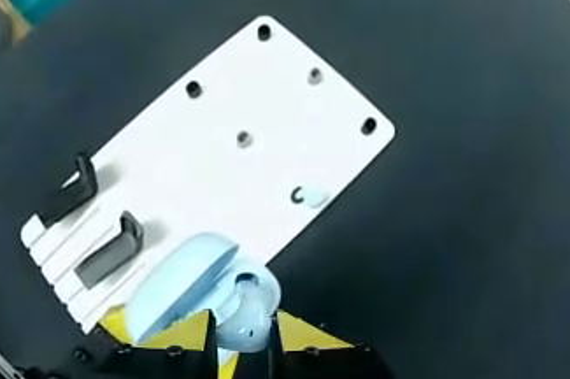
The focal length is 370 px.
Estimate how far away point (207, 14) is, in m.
0.329
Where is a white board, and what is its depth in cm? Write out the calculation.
Position in the image: (262, 135)
Edges: (137, 115), (268, 260)
Apparent size = sqrt((268 - 137)^2 + (260 - 115)^2) = 195 px
Physical size: about 15.8 cm
Depth = focal length * physical size / apparent size = 370 * 15.8 / 195 = 30.0 cm
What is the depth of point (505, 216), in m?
0.270
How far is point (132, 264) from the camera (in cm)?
27.2
